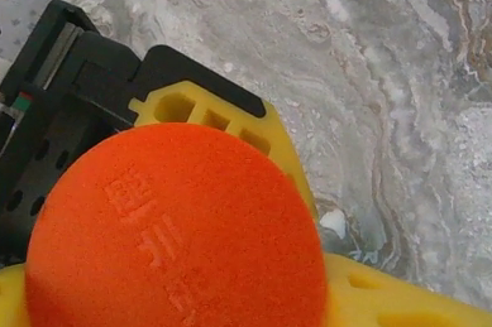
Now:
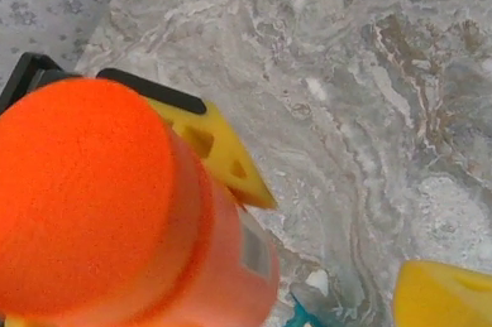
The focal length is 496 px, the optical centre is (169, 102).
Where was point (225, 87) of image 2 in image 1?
[231, 8]
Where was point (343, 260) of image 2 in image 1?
[363, 200]
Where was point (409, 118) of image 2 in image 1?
[447, 39]
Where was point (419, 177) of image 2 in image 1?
[456, 108]
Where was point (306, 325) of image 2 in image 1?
hidden
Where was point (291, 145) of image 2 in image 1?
[306, 72]
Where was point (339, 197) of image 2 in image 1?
[361, 130]
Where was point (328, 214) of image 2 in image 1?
[347, 148]
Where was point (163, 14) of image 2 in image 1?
out of view
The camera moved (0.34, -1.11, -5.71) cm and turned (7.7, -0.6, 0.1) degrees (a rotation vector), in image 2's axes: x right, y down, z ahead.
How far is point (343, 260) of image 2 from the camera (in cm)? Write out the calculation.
Match in image 1: (363, 200)
Lens distortion: small
Without the rotation = (363, 200) rotated by (-7.7, 0.6, -0.1) degrees = (377, 272)
Parallax in x = 377 − 343 = 34 px
Pixels from centre = 377 − 169 = 208 px
Depth = (focal length × move right − pixels from centre × move ahead) ÷ parallax = (496 × 0.34 − 208 × (-5.71)) ÷ 34 = (168.64 − (-1187.68)) ÷ 34 = 1356.32 ÷ 34 = 39.9 cm
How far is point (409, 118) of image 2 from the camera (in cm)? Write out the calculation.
Match in image 1: (447, 39)
Lens distortion: small
Without the rotation = (447, 39) rotated by (-7.7, 0.6, -0.1) degrees = (452, 105)
Parallax in x = 452 − 409 = 43 px
Pixels from centre = 452 − 169 = 283 px
Depth = (focal length × move right − pixels from centre × move ahead) ÷ parallax = (496 × 0.34 − 283 × (-5.71)) ÷ 43 = (168.64 − (-1615.93)) ÷ 43 = 1784.57 ÷ 43 = 41.5 cm
